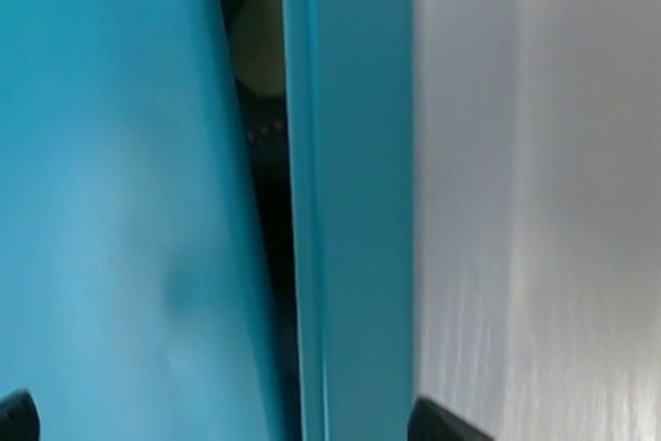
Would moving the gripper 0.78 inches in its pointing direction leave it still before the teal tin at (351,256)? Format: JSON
{"answer": true}
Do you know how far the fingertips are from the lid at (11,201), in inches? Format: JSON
{"answer_in": 3.1}
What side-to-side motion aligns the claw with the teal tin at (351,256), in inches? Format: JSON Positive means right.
{"right_in": 1.3}
